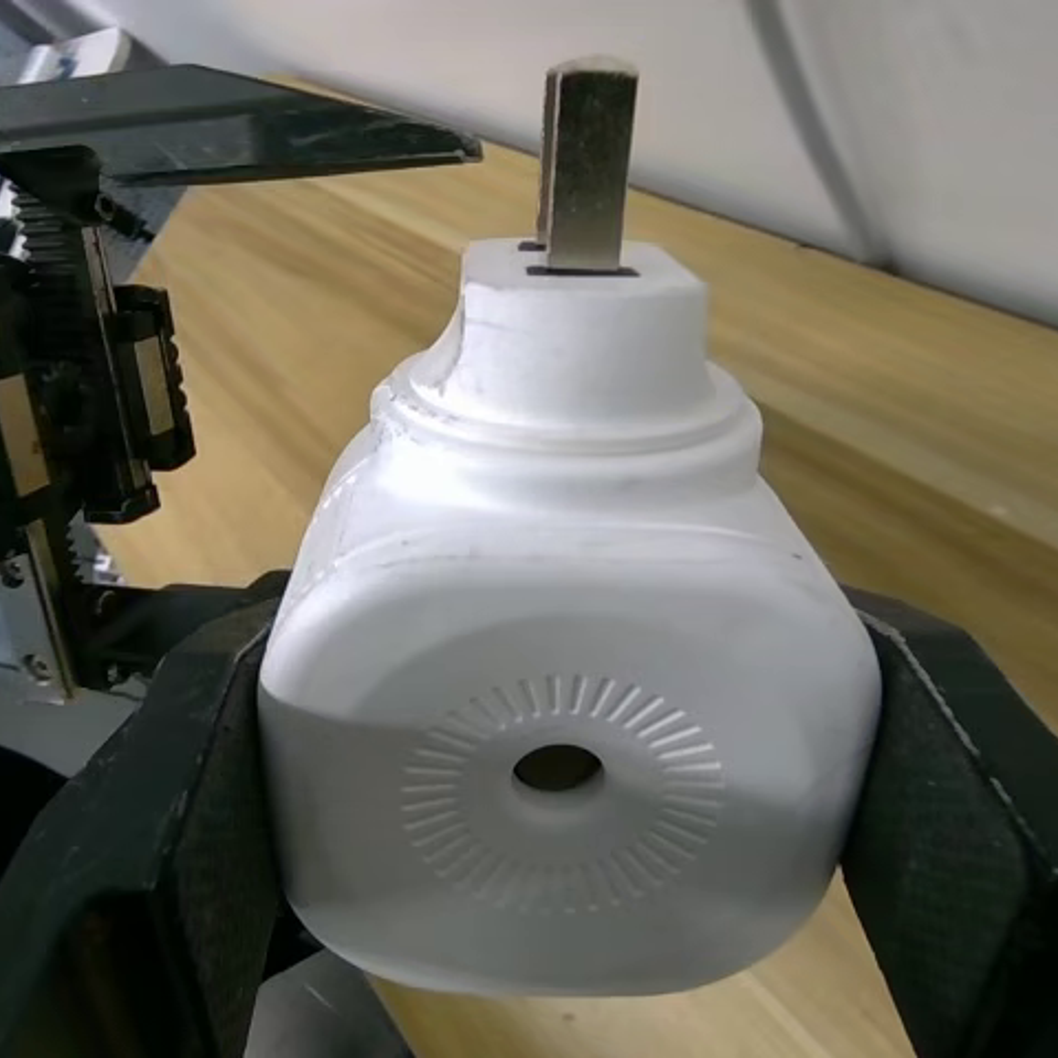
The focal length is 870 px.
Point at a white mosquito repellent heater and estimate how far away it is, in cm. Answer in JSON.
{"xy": [558, 574], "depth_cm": 6.9}
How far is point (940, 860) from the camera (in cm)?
6.5
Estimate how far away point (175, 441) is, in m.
0.170
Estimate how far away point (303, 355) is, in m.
0.423
